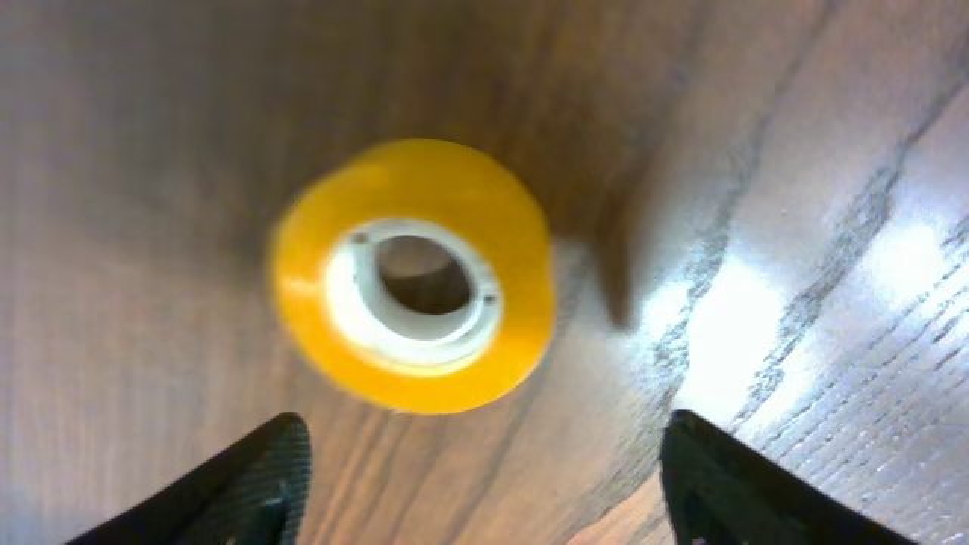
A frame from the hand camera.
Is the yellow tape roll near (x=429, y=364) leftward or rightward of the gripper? left
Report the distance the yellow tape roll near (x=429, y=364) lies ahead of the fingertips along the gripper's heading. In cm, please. 1.4 centimeters
